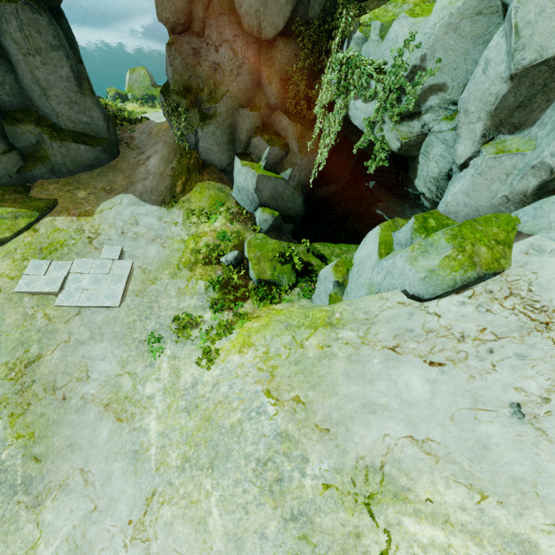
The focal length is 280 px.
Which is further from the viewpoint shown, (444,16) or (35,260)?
(35,260)

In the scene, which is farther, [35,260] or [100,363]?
[35,260]

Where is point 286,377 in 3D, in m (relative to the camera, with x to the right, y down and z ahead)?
(0.23, 2.53, 7.02)

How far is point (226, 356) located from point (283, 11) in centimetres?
1255

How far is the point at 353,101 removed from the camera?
861 cm

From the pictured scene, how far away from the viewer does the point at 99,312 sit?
11250 mm

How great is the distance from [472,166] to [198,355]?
9790 mm

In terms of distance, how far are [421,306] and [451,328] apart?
30.2 inches

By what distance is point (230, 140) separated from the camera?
13.4 metres

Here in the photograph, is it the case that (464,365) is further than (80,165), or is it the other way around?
(80,165)

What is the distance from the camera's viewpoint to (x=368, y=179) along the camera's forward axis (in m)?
19.5

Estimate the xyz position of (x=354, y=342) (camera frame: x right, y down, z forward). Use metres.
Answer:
(1.83, 1.56, 6.62)

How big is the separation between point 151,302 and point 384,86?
11.2m

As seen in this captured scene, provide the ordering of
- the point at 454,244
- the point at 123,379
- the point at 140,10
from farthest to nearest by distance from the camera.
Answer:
the point at 140,10, the point at 123,379, the point at 454,244

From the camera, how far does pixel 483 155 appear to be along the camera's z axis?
637cm

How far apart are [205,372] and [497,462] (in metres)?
7.44

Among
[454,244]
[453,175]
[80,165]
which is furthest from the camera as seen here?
[80,165]

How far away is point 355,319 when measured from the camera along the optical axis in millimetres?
7023

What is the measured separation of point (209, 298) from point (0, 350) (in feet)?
24.8

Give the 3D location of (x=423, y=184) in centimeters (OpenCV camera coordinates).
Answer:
(432, -275, 820)

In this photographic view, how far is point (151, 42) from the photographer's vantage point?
76.4 m

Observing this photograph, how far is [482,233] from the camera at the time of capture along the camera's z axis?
625cm

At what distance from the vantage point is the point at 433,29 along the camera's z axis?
21.1ft
